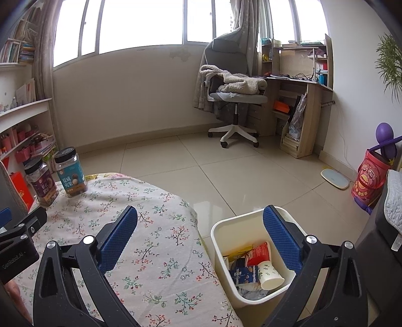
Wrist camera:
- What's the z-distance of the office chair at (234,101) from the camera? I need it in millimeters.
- Roughly 1183 mm from the viewpoint.
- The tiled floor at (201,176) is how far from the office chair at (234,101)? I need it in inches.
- Roughly 26.7 in.
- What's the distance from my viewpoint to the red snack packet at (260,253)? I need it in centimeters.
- 40.3 cm from the camera.
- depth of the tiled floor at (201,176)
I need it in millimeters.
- It's 1016 mm away.
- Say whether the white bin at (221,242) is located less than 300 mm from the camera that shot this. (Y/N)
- N
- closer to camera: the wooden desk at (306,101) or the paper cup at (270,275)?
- The paper cup is closest.
